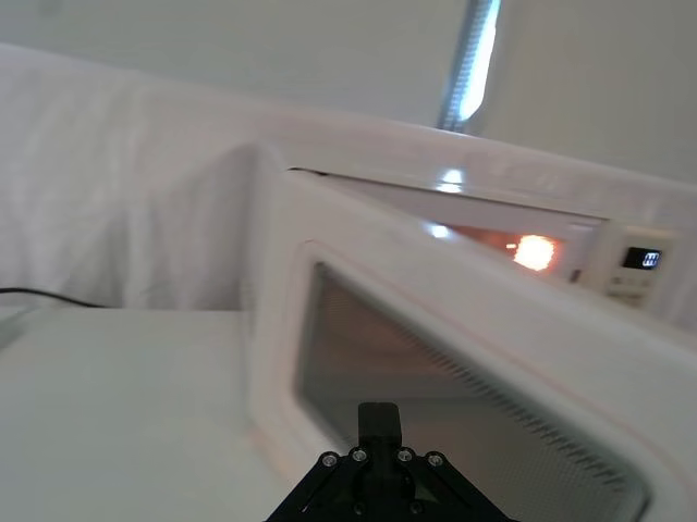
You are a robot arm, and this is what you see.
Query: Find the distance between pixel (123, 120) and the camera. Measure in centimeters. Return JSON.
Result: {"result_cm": 55.2}
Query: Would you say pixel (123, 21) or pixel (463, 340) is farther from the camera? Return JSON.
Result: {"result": "pixel (123, 21)"}
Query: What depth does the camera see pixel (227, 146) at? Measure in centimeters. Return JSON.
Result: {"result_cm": 60.5}
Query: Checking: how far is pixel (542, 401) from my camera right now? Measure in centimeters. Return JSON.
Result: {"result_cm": 19.5}
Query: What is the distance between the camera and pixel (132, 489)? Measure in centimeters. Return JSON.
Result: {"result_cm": 33.1}
